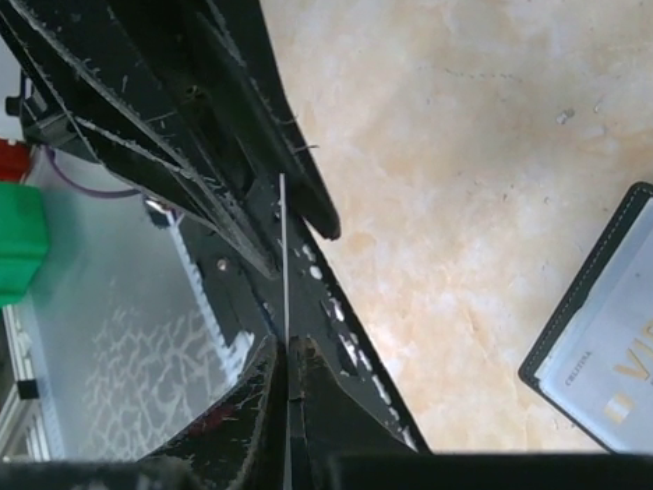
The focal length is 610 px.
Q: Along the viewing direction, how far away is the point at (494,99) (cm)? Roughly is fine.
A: about 31 centimeters
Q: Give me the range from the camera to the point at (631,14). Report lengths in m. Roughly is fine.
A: about 0.27 meters
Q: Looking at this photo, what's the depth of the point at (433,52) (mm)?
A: about 345 millimeters
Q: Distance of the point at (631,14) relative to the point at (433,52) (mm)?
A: about 107 millimeters
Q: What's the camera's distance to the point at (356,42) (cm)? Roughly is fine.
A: about 39 centimeters
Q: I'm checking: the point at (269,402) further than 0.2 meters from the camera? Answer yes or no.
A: no
